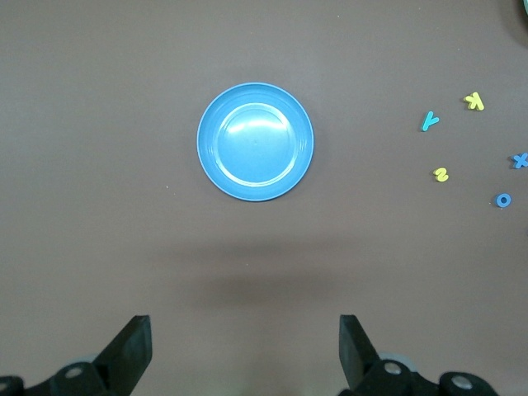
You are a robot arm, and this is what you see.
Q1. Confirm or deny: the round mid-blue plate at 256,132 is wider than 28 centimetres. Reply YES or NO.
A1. NO

